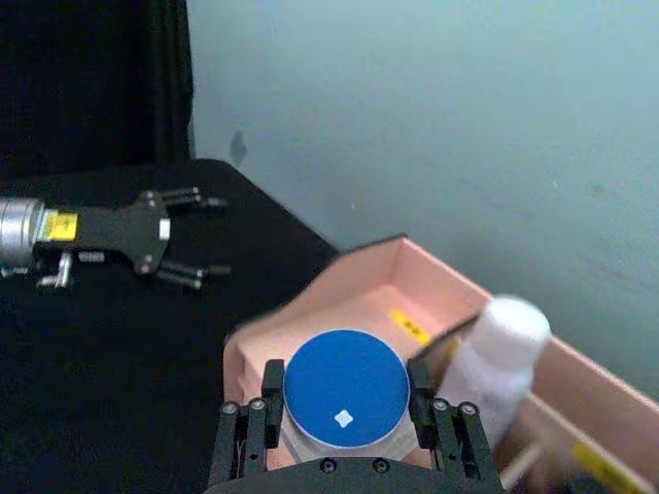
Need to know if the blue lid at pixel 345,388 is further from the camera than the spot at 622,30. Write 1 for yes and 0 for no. 0
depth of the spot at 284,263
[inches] About 22.4 inches.
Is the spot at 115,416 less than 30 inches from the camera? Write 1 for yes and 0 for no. 1
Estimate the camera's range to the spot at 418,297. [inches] 15.3 inches or so.
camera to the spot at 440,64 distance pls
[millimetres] Estimated at 413 millimetres.
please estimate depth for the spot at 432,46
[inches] 16.3 inches or so.
